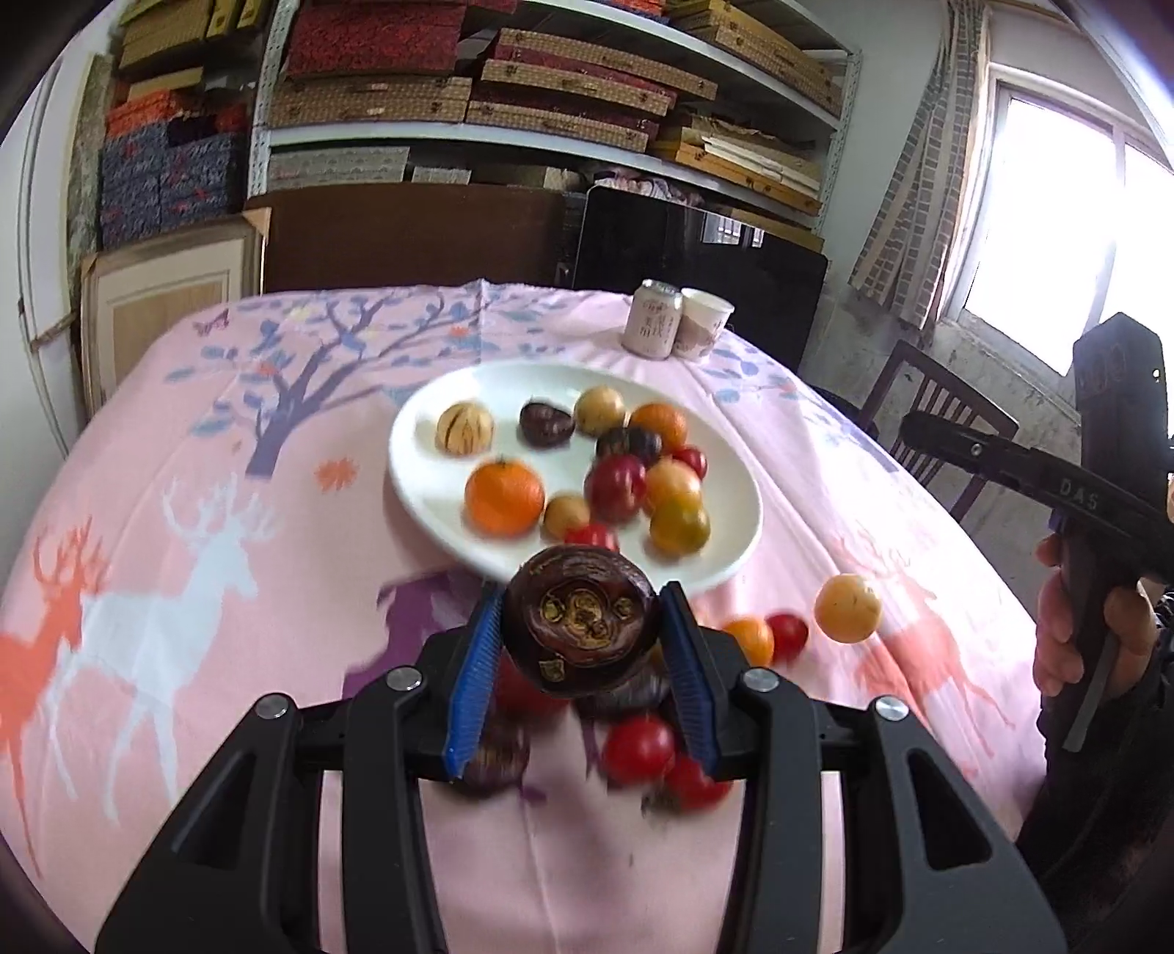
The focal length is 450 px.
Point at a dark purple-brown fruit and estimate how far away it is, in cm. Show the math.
Position in the image: (580, 607)
Edge pixels: (502, 621), (655, 621)
Size in pixels = 655 − 502 = 153 px
True size ≈ 3.9 cm
Distance from the camera = focal length × true size / size in pixels = 450 × 3.9 / 153 = 11.5 cm
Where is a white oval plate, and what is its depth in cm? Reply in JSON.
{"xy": [430, 478], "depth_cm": 27.9}
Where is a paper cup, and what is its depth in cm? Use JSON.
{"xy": [706, 312], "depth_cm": 52.9}
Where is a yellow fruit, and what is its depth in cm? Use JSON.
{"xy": [845, 614], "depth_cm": 22.1}
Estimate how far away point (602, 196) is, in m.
1.045
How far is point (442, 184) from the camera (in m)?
0.960
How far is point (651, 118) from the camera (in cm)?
104.2
